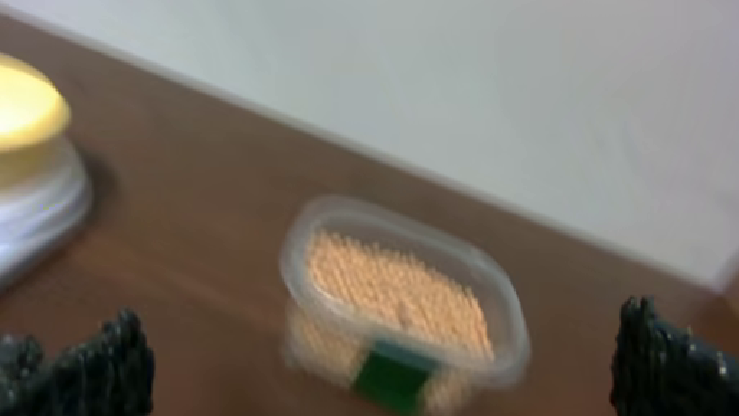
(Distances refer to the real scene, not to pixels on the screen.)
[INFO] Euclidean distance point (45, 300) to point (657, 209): 70.7 centimetres
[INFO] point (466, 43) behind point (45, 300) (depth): 27.8 centimetres
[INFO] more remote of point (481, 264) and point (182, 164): point (182, 164)
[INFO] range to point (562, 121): 59.9 centimetres
